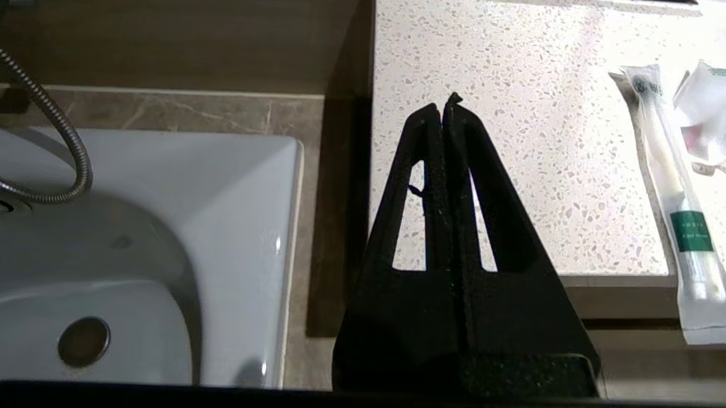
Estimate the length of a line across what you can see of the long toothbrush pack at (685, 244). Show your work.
True span: about 21.1 cm
Endpoints: (625, 67), (720, 344)
Apparent span = sqrt((720 - 625)^2 + (344 - 67)^2) = 293 px
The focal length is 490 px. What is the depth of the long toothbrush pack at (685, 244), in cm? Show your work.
Distance from the camera = focal length * true span / apparent span = 490 * 21.1 / 293 = 35.3 cm
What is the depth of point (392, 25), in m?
0.420
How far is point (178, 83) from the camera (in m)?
0.636
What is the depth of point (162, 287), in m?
0.576
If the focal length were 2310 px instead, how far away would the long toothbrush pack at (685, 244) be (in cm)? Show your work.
Distance from the camera = focal length * true span / apparent span = 2310 * 21.1 / 293 = 166.4 cm
